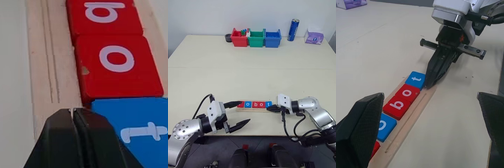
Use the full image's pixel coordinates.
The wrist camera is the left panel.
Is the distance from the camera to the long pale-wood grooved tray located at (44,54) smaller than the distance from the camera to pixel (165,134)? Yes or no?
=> no
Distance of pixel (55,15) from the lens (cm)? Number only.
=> 14.1
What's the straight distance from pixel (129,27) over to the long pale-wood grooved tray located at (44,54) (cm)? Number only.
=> 3.9
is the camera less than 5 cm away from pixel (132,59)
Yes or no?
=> no
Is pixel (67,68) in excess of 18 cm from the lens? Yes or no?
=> no
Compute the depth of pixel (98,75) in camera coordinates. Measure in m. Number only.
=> 0.120
